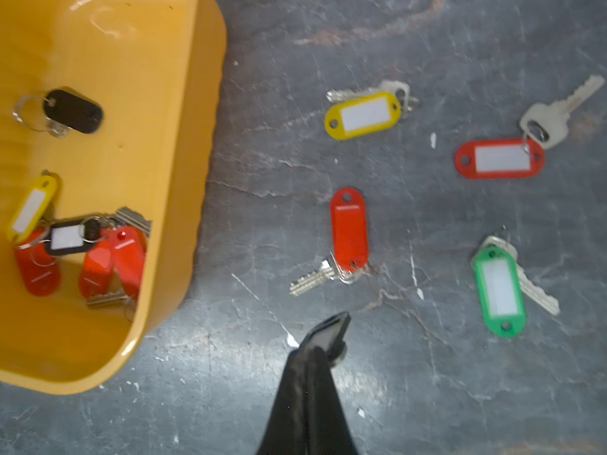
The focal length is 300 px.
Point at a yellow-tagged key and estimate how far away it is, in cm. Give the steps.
Position in the image: (370, 113)
Opposite edges: (325, 126), (401, 105)
Apparent size = √((401 - 325)² + (126 - 105)²) = 79 px
Actual size ≈ 5.0 cm
Depth = focal length × actual size / apparent size = 300 × 5.0 / 79 = 19.0 cm
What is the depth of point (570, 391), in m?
0.172
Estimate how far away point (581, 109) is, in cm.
18.1
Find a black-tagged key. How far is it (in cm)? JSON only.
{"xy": [78, 113], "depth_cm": 22.7}
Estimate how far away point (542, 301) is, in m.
0.177
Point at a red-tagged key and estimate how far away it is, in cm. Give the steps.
Position in the image: (499, 158)
Opposite edges: (499, 140), (501, 178)
Apparent size = √((501 - 499)² + (178 - 140)²) = 38 px
Actual size ≈ 2.2 cm
Depth = focal length × actual size / apparent size = 300 × 2.2 / 38 = 17.4 cm
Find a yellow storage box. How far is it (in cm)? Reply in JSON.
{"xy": [75, 1], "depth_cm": 23.7}
